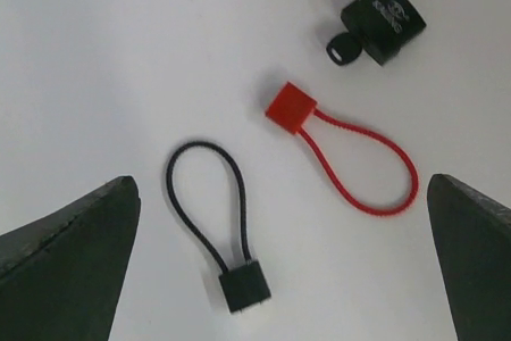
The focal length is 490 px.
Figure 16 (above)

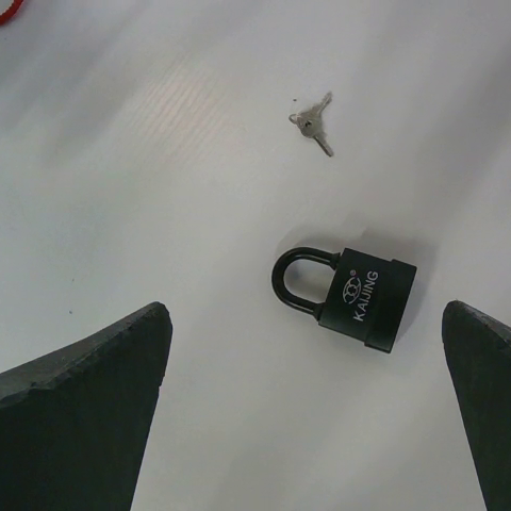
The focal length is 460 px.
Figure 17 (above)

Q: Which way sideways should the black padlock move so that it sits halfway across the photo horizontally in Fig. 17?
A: Left
